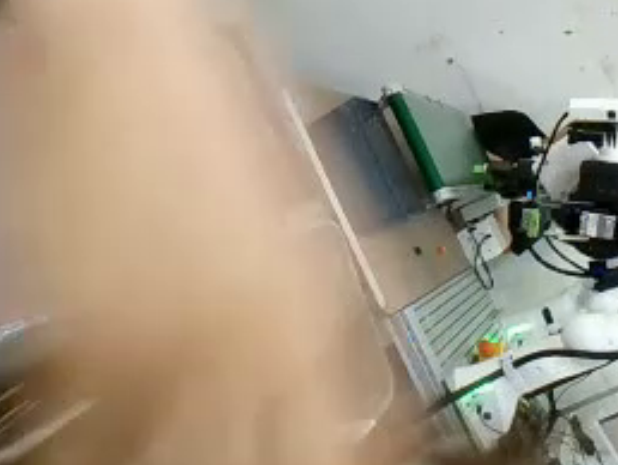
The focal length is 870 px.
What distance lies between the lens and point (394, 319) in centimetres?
130.6

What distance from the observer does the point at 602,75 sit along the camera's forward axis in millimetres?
2955

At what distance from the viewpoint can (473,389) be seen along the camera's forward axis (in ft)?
4.59

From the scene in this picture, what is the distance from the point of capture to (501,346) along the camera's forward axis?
5.011ft
